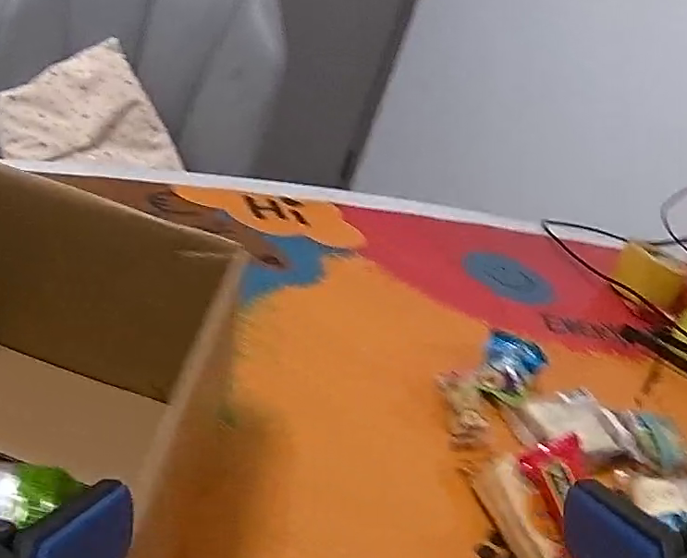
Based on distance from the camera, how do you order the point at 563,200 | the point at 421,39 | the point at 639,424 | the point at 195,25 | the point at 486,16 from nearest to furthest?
the point at 639,424 → the point at 195,25 → the point at 563,200 → the point at 486,16 → the point at 421,39

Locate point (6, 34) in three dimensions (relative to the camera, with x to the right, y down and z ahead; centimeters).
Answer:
(-51.7, -38.4, 92.8)

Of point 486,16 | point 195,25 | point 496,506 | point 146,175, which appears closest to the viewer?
point 496,506

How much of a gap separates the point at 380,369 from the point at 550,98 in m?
1.229

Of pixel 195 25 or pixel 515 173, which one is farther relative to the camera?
pixel 515 173

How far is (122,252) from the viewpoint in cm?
30.5

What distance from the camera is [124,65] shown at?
103.6 cm

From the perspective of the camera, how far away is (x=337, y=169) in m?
2.358

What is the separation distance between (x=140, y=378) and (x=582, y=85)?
4.313 feet

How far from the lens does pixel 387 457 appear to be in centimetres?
37.1

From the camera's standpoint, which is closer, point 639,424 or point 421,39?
point 639,424

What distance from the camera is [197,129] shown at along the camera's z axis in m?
1.114

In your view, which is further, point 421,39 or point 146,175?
point 421,39

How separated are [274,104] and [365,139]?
126.3 centimetres

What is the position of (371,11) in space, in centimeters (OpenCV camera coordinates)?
(8.6, -85.2, 208.0)

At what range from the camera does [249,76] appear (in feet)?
3.516

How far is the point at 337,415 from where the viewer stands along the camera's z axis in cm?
39.0

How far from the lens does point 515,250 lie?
0.711m

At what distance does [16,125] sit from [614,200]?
1086 mm

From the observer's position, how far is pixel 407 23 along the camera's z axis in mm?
2135

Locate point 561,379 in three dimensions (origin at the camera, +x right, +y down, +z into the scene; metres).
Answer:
(0.168, 0.076, 0.508)

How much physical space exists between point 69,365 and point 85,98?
792 millimetres

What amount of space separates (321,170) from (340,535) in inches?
82.34
